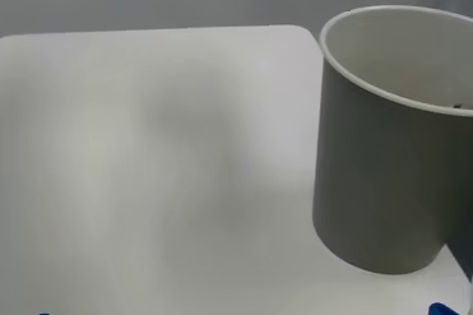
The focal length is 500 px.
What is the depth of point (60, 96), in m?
0.783
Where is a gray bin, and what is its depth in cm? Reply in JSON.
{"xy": [384, 175], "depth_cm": 45.1}
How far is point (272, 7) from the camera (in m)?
1.904
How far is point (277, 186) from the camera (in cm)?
65.1
